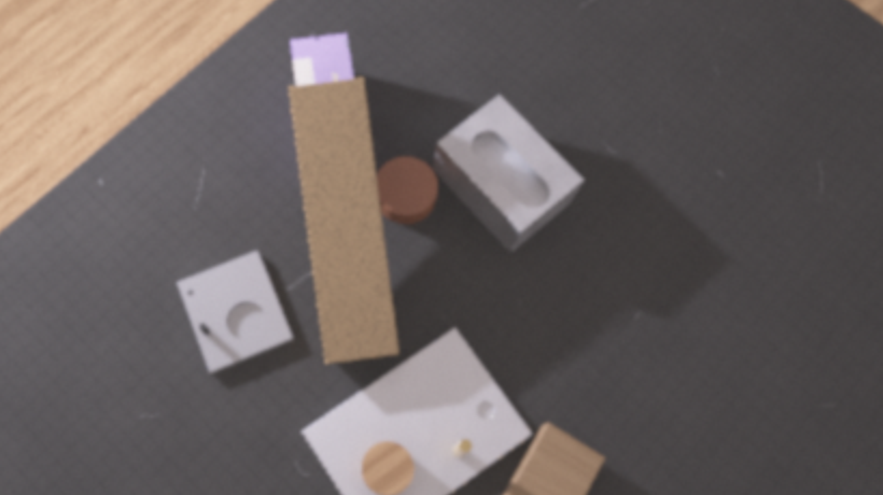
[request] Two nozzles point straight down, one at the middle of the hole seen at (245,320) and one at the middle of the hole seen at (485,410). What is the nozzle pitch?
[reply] 20 cm.
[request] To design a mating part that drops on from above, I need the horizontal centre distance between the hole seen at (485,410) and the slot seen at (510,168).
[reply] 19 cm.
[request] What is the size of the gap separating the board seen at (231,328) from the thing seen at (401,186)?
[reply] 11 cm.
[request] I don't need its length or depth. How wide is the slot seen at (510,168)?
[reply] 3 cm.
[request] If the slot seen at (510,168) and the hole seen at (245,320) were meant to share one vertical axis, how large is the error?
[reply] 24 cm.
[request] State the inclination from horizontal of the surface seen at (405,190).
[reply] 0°.
